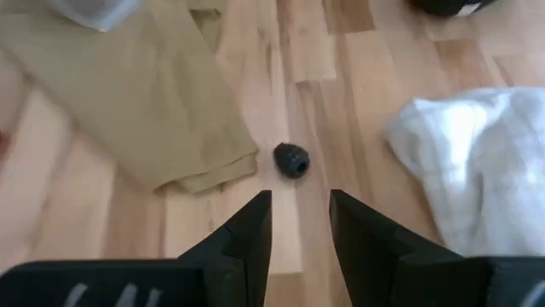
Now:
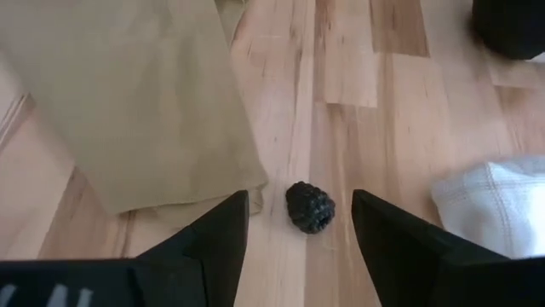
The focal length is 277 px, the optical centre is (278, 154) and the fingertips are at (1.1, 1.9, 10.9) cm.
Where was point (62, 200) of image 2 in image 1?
[112, 189]
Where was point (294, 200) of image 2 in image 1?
[279, 157]
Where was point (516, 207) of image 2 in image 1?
[436, 125]
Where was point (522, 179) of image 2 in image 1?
[439, 106]
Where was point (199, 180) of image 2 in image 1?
[208, 156]
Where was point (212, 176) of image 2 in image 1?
[216, 151]
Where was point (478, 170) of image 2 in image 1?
[407, 105]
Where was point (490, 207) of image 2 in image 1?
[418, 129]
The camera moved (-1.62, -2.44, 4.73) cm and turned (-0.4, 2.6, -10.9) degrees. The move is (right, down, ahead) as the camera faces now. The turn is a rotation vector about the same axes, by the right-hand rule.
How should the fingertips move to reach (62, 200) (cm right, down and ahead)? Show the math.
Match in image 1: (112, 189)
Lens distortion: small
With the camera's turn undone = (112, 189) rotated by (0.4, -2.6, 10.9) degrees = (91, 154)
Disparity in y = 154 - 200 = -46 px
Pixels from centre = 154 - 154 = 0 px
Depth = (focal length · move down - pixels from centre · move ahead) / disparity = (277 · (-2.44) - 0 · 4.73) / (-46) = (-675.88 - 0) / (-46) = -675.88 / (-46) = 14.7 cm
Right of the camera = (x - centre x) · depth / focal length = (62 - 278) · 14.7 / 277 = -11.5 cm
Down from the camera = (y - centre y) · depth / focal length = (200 - 154) · 14.7 / 277 = 2.4 cm
From the fingertips = (right, down, depth) - fingertips = (-11.5, 2.4, 14.7) - (1.1, 1.9, 10.9) = (-12.6, 0.5, 3.8) cm
Between the fingers? no
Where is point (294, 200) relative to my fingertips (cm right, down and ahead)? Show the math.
Match in image 1: (279, 157)
Lens distortion: small
With the camera's turn undone = (279, 157) rotated by (0.4, -2.6, 10.9) degrees = (266, 154)
Disparity in y = 154 - 200 = -46 px
Pixels from centre = 154 - 154 = 0 px
Depth = (focal length · move down - pixels from centre · move ahead) / disparity = (277 · (-2.44) - 0 · 4.73) / (-46) = (-675.88 - 0) / (-46) = -675.88 / (-46) = 14.7 cm
Right of the camera = (x - centre x) · depth / focal length = (294 - 278) · 14.7 / 277 = 0.8 cm
Down from the camera = (y - centre y) · depth / focal length = (200 - 154) · 14.7 / 277 = 2.4 cm
From the fingertips = (right, down, depth) - fingertips = (0.8, 2.4, 14.7) - (1.1, 1.9, 10.9) = (-0.3, 0.5, 3.8) cm
Between the fingers? no
